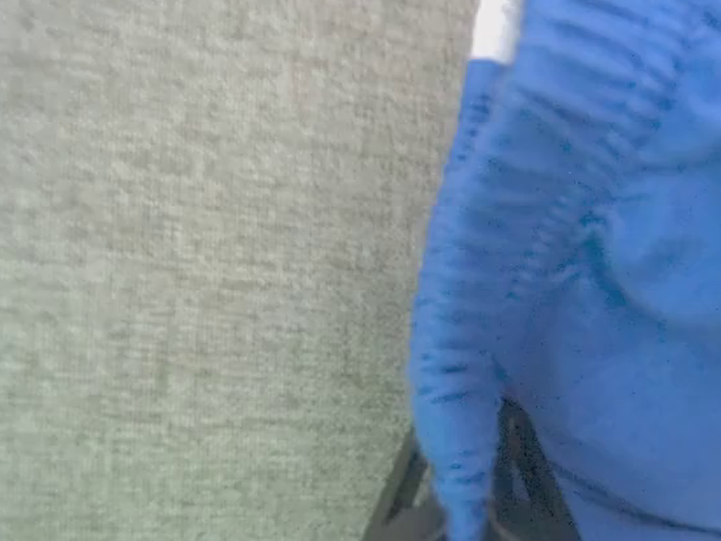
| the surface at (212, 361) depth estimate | 11 cm. |
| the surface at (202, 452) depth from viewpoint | 10 cm. |
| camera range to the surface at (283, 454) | 11 cm. |
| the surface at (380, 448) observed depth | 11 cm. |
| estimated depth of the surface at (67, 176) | 11 cm. |
